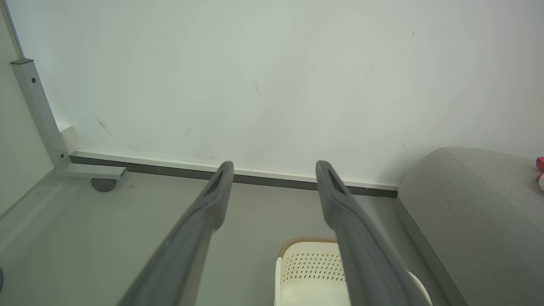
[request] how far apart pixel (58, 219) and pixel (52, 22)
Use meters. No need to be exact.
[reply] ~0.53 metres
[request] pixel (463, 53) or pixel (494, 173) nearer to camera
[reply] pixel (494, 173)
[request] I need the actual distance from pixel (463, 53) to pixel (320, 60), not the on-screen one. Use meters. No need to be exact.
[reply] ~0.45 metres
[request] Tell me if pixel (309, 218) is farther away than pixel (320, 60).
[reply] yes
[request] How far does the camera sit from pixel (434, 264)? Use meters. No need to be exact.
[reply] ~0.57 metres
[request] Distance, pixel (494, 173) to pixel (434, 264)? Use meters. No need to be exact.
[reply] ~0.30 metres
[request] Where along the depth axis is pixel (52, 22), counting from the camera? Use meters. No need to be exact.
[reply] ~0.48 metres
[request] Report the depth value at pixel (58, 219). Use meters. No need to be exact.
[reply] ~0.54 metres
